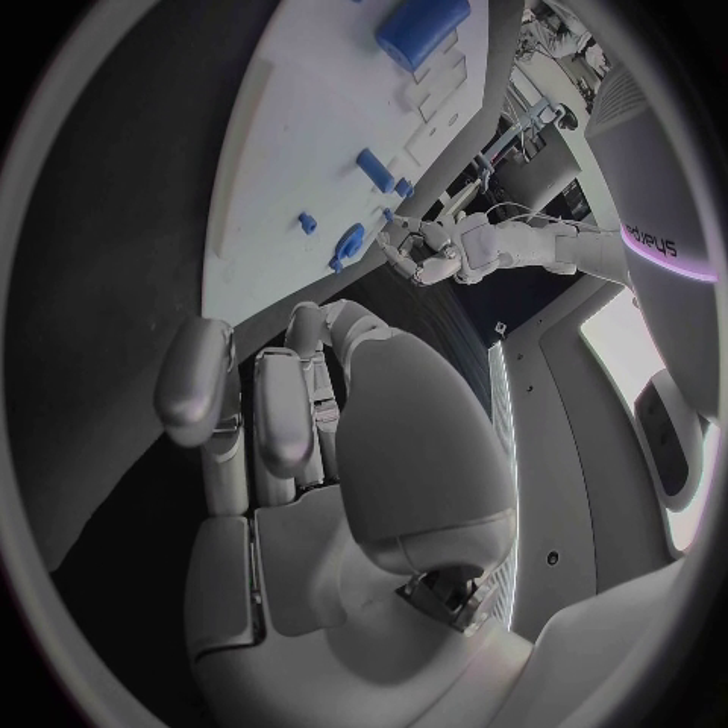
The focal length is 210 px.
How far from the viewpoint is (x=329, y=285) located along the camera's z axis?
1.461 ft

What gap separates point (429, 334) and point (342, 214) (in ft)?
5.223

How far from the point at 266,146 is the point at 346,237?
22.3 centimetres

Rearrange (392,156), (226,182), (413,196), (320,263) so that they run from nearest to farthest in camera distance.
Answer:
(226,182)
(392,156)
(320,263)
(413,196)

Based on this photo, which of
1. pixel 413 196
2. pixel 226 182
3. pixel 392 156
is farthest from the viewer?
pixel 413 196

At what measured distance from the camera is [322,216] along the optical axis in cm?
18.7

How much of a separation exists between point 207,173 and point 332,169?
3.85 inches

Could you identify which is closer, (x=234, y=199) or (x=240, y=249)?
(x=234, y=199)

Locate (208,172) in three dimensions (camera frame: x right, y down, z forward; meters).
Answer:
(-0.085, -0.087, 0.078)

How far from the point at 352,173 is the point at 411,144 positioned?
0.380 ft

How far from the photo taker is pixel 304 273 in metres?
0.283

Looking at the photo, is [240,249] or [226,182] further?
[240,249]

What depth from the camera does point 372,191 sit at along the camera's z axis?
24.4 centimetres

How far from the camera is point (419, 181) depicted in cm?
36.3

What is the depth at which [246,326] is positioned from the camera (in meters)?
0.256

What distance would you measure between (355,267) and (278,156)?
44.2 centimetres

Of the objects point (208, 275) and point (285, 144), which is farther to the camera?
point (208, 275)

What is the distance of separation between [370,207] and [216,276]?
9.48 inches

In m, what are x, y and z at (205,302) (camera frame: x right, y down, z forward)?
(-0.133, -0.042, 0.147)

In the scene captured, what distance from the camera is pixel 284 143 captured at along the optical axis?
0.282 ft

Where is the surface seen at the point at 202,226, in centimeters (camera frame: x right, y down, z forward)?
(-10.3, -7.2, 10.1)

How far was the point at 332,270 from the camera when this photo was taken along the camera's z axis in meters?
0.377

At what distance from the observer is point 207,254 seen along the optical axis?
115 millimetres
